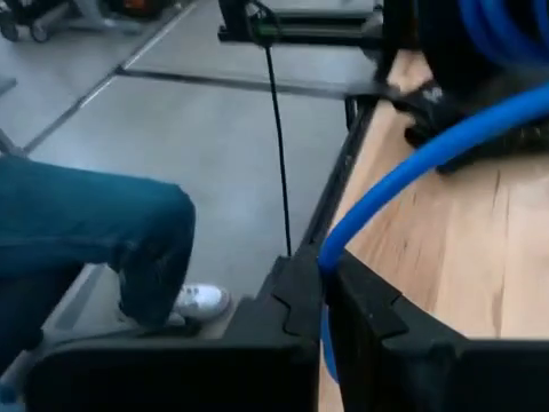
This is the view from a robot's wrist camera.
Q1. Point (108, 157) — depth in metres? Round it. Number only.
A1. 1.8

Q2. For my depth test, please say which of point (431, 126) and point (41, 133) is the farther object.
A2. point (41, 133)

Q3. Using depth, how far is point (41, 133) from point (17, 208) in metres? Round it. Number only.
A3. 1.7

